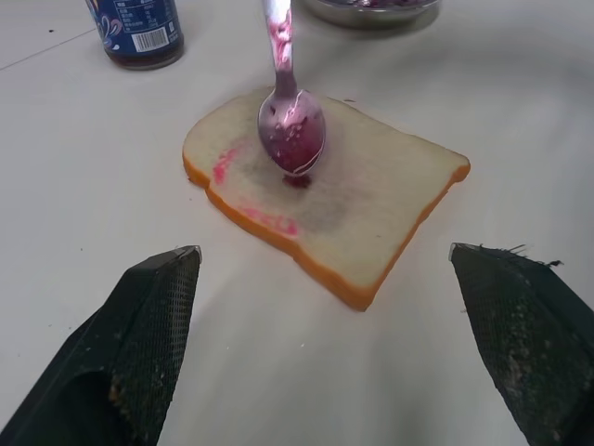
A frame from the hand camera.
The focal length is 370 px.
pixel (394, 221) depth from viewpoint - 16.6 cm
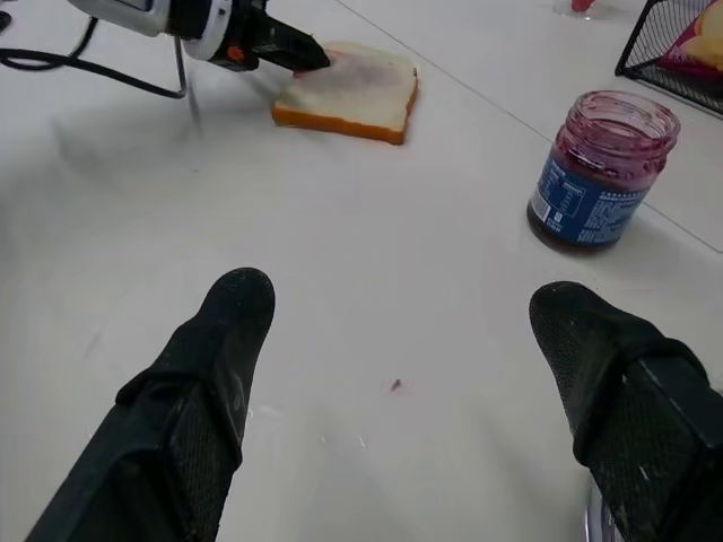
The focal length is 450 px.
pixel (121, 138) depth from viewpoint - 33.8 cm
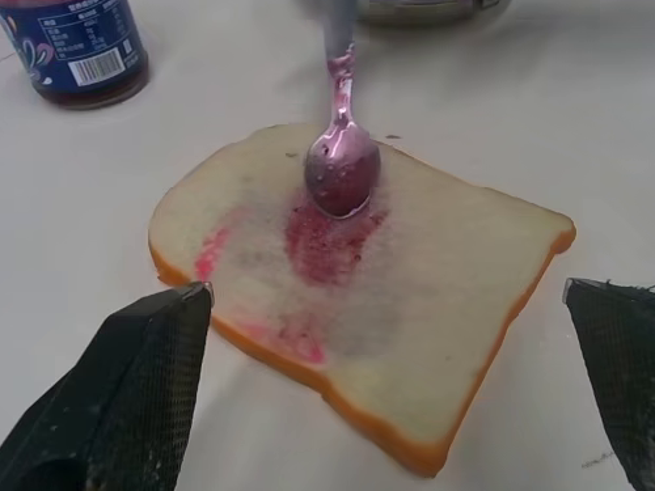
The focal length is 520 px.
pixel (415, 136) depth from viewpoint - 23.2 cm
